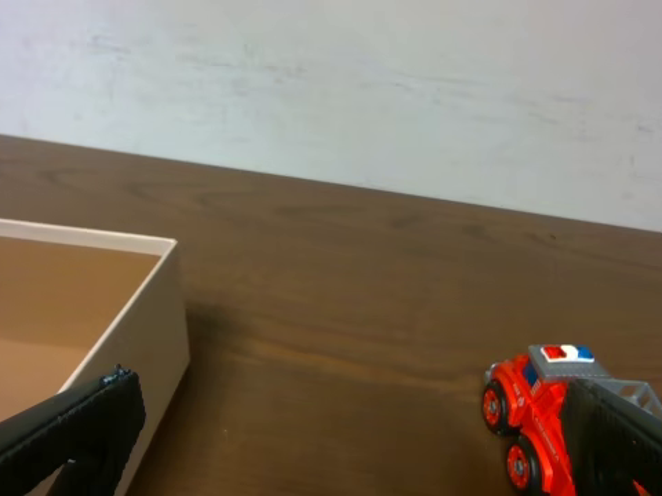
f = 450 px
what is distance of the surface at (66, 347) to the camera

322 mm

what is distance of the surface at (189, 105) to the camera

593 mm

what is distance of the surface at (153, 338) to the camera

251 mm

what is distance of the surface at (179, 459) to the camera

260 mm

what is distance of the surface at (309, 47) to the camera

528 mm

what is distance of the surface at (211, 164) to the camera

631 mm

